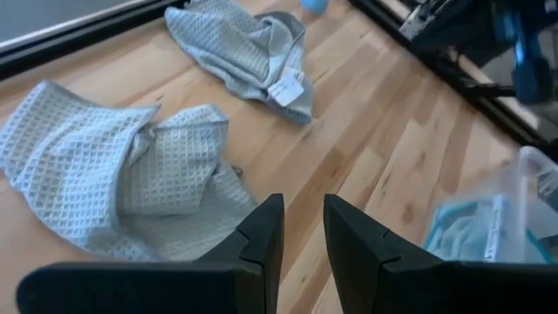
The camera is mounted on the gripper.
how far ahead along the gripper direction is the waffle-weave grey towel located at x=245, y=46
The waffle-weave grey towel located at x=245, y=46 is 366 millimeters ahead.
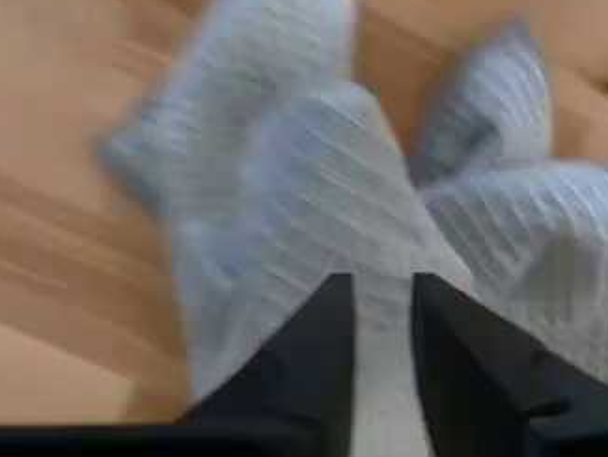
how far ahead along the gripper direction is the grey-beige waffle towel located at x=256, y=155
The grey-beige waffle towel located at x=256, y=155 is 68 millimeters ahead.
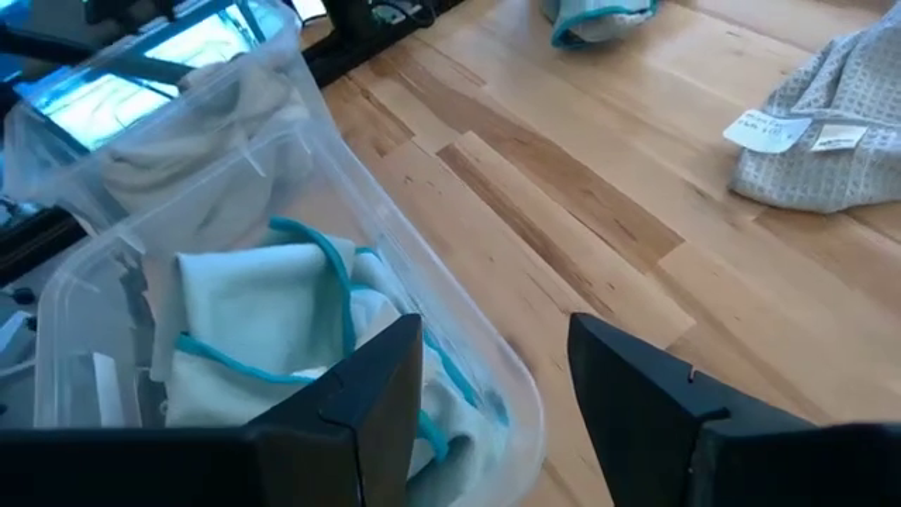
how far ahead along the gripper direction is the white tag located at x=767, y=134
The white tag located at x=767, y=134 is 257 millimeters ahead.
